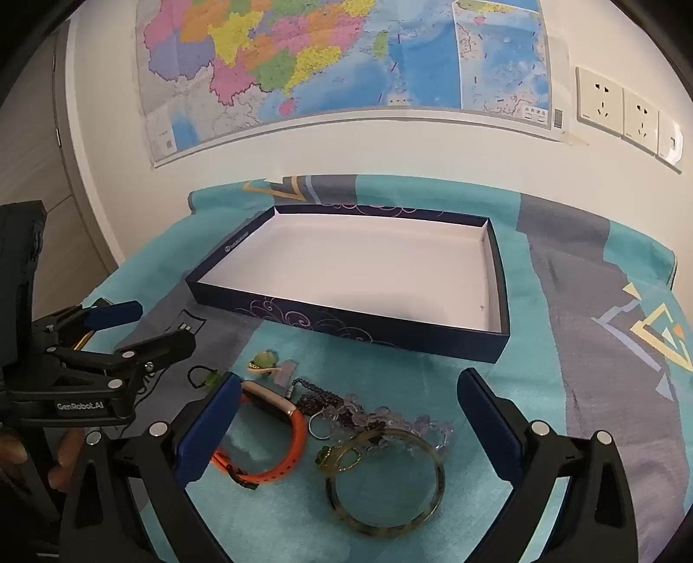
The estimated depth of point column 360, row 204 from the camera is 41cm.
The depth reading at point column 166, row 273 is 32cm.
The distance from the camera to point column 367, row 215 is 33cm.
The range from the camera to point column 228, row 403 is 9cm.
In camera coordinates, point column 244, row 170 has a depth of 47cm.
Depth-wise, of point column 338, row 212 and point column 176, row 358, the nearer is point column 176, row 358.
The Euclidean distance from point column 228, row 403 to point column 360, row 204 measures 38cm.
